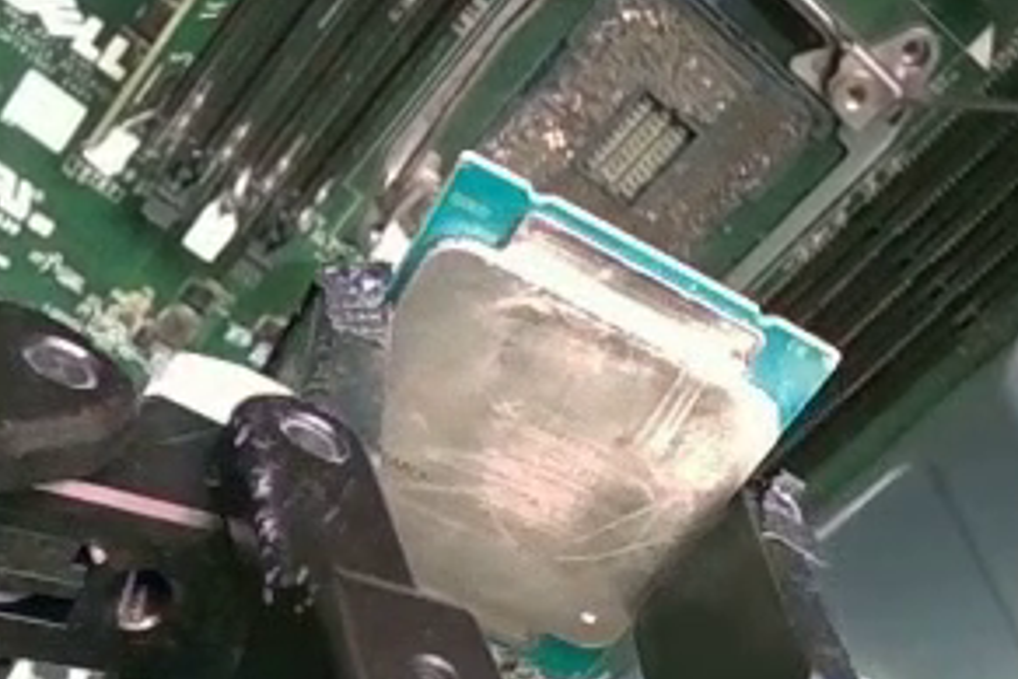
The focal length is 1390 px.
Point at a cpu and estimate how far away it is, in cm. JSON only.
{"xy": [578, 460], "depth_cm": 14.6}
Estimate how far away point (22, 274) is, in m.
0.29
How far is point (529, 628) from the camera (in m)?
0.16
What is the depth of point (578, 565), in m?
0.15
